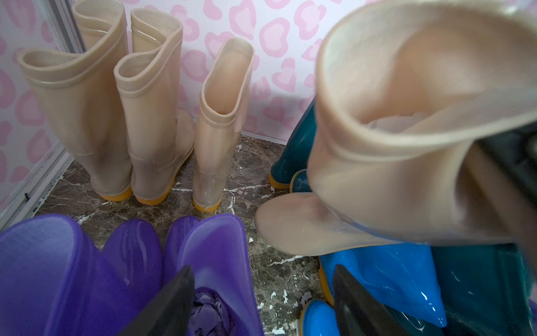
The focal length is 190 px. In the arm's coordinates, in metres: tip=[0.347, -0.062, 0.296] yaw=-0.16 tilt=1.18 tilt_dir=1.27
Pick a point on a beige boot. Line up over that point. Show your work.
Beige boot: at (219, 158)
Where the gripper would land: (203, 313)
Error right in the image ~ -0.027 m, after correcting for the viewing angle (in raw pixels, the point is right of the landing spot)
Error up in the image ~ 0.143 m
Image right, in the arm's axes = (cos(yaw), sin(yaw)) = (cos(-0.16), sin(-0.16)) = (0.987, -0.159)
Image up, in the arm's axes = (-sin(yaw), cos(yaw)) = (0.159, 0.987)
Move = error right * image right + error up * image up = -0.027 * (0.987, -0.159) + 0.143 * (0.159, 0.987) = (-0.004, 0.145) m
Target = tip + move = (0.347, -0.062) + (-0.004, 0.145) = (0.343, 0.083) m
Distance to move = sqrt((-0.004)**2 + 0.145**2) = 0.145 m
Lined up before moving (within 0.02 m)? 0.145 >= 0.02, so no
